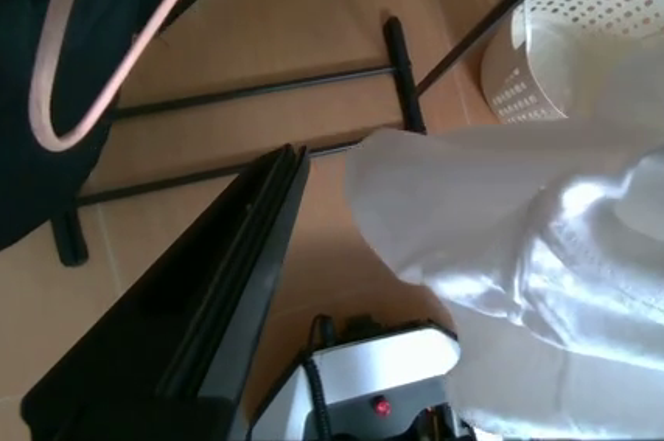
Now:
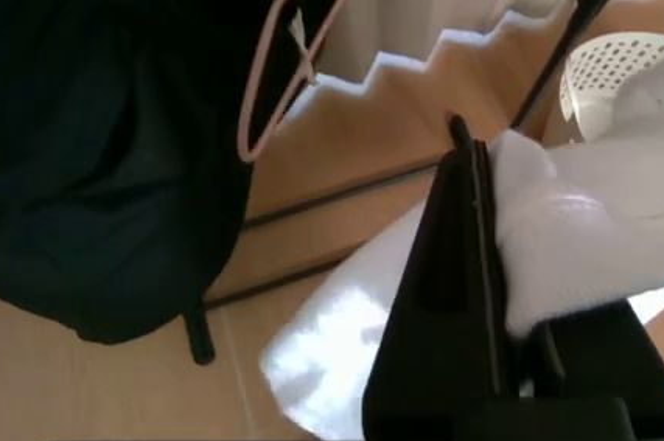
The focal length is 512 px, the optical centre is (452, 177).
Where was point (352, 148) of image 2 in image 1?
[267, 37]
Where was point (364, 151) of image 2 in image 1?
[282, 43]
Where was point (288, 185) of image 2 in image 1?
[186, 71]
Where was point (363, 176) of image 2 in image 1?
[278, 72]
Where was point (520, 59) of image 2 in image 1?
out of view
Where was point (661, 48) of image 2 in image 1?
out of view
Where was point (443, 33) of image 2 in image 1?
out of view
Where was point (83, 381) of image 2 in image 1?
out of view
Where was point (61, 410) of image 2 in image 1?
out of view
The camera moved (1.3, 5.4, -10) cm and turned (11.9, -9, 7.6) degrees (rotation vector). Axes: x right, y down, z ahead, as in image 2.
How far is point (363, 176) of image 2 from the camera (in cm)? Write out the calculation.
Same point in image 1: (278, 72)
Lens distortion: small
Corrected for the turn = (278, 72) rotated by (-11.9, 9, -7.6) degrees = (361, 199)
Shift in y = 199 - 176 = 23 px
Pixels from centre = 199 - 177 = 22 px
Depth = (focal length * move down - pixels from centre * move ahead) / shift = (512 * 5.4 - 22 * (-10)) / 23 = (2764.8 - (-220)) / 23 = 2984.8 / 23 = 129.8 cm
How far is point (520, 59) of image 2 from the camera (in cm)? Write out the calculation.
Same point in image 1: out of view, so can't triangulate
Estimated depth: about 147.2 cm
